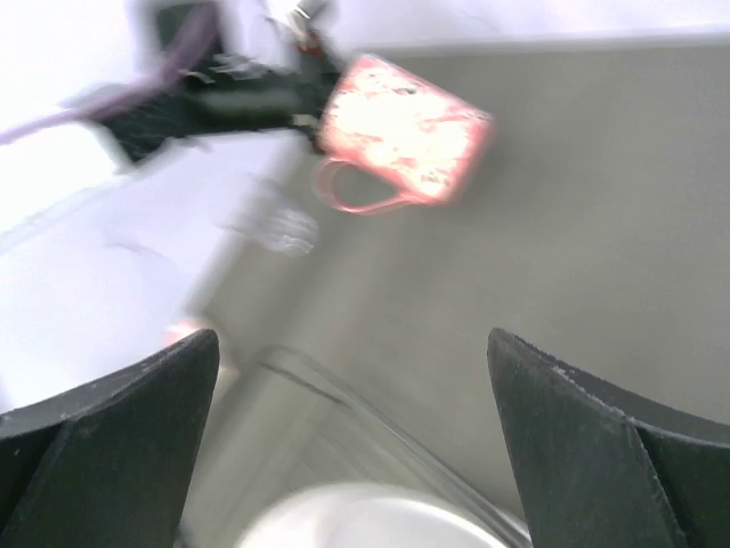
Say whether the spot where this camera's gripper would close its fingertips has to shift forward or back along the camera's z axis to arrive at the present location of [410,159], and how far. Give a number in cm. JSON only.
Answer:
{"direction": "forward", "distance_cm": 20.8}

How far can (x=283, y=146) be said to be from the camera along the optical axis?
81.2 centimetres

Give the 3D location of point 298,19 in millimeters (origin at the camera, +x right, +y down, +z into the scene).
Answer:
(-58, -226, 389)

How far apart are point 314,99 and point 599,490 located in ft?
1.267

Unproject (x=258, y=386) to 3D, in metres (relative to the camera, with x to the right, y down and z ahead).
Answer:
(-0.135, 0.137, 0.566)

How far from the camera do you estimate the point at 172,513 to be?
0.112 m

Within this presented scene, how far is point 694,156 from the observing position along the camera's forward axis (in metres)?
0.377

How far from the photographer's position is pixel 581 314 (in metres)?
0.373

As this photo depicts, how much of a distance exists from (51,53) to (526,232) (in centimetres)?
63.6

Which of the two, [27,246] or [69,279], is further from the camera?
[69,279]

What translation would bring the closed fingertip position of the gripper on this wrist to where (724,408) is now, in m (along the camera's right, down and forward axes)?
(0.240, 0.065, 0.141)

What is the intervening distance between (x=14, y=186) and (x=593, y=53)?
574mm

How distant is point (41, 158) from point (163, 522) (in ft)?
1.109

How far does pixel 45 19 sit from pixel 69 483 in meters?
0.709

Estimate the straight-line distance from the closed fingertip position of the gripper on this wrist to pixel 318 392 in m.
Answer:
0.373

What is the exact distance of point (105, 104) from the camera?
35.1 cm

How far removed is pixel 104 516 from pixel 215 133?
381 mm

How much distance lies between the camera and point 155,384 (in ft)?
0.336

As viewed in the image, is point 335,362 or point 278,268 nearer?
point 335,362

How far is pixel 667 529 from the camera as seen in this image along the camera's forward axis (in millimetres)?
65

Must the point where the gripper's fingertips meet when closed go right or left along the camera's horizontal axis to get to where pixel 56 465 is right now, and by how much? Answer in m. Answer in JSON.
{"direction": "left", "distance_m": 0.045}

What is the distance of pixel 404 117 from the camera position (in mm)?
353

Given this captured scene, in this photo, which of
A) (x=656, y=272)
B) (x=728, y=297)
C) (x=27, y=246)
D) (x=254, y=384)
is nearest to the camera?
(x=728, y=297)

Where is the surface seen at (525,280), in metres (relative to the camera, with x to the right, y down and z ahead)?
(0.150, 0.002, 0.418)

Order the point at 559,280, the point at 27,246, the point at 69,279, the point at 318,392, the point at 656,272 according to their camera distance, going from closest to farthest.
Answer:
the point at 656,272
the point at 559,280
the point at 318,392
the point at 27,246
the point at 69,279

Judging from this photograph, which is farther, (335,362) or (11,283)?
(11,283)

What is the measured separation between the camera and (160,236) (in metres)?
0.737
